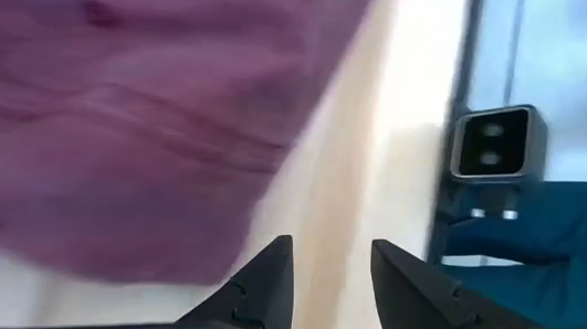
The distance from the gripper fingertips to the hat @ x=137, y=110 is what?
=> about 0.083 m
